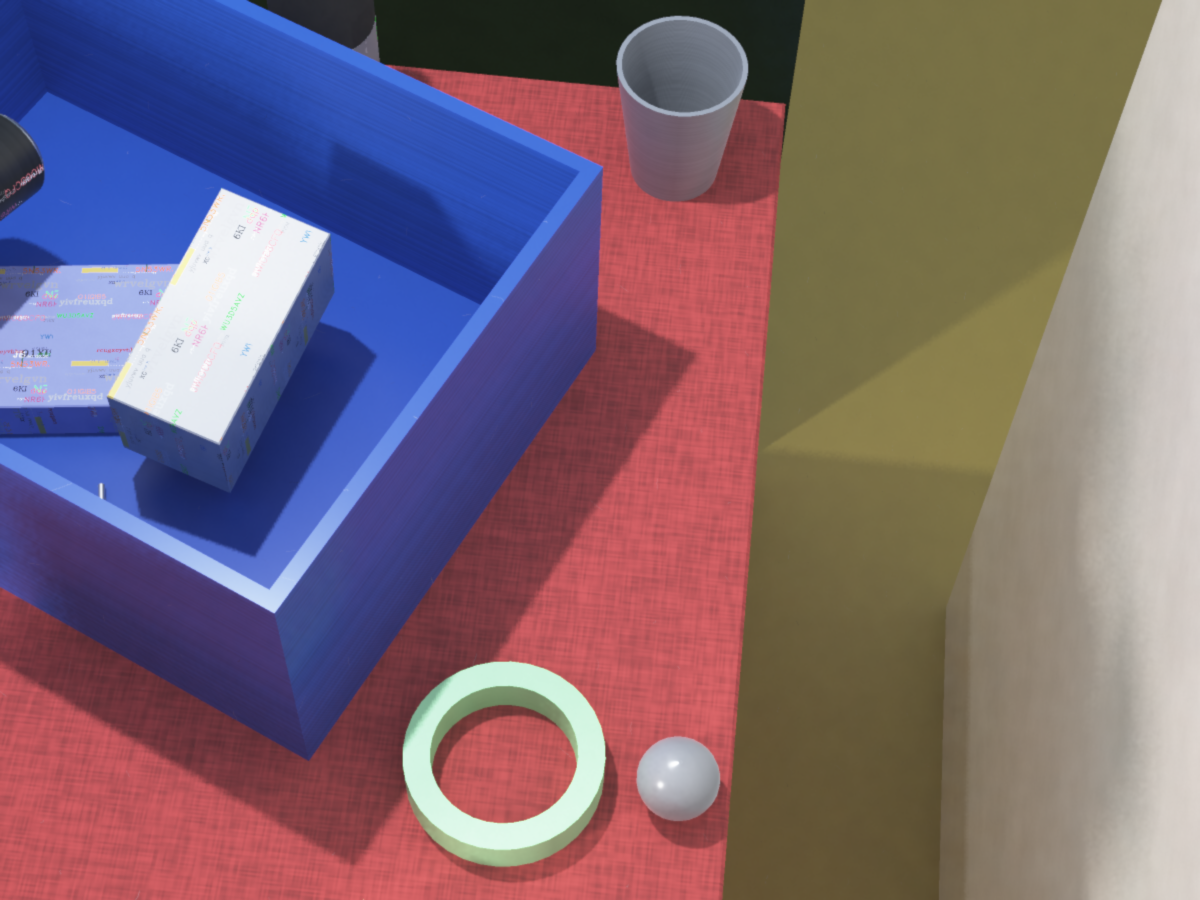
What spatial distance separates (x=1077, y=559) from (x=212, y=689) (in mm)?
554

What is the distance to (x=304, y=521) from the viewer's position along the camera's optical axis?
3.898ft

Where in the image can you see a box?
(223, 340)

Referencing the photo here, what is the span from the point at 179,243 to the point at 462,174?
213 mm

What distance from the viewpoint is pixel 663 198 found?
1312mm

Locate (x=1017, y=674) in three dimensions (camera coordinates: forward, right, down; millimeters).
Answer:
(1519, 296, 159)

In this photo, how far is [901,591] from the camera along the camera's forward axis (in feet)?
6.36

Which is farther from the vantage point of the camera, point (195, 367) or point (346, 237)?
point (346, 237)

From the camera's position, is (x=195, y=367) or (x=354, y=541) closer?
(x=354, y=541)

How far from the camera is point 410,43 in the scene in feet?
5.08

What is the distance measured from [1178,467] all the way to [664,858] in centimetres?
33.1

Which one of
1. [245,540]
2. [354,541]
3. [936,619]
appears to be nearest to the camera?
[354,541]

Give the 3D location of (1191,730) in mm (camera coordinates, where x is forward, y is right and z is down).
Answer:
(1020, 281, 133)

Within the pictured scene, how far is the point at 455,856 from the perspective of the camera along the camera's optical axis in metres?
1.09

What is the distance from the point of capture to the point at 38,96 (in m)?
1.34

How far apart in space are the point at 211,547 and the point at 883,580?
901mm

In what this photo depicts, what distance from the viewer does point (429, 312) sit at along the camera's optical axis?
1263 millimetres

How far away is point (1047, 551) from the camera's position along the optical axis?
1451 mm
